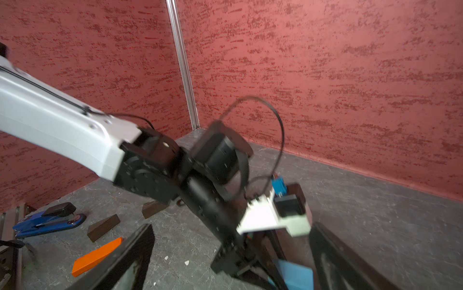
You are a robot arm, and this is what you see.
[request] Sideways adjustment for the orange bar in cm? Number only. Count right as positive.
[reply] -29.4
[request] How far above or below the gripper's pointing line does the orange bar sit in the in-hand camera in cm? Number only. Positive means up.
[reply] -27.5
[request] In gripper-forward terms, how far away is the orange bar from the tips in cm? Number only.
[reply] 13.8
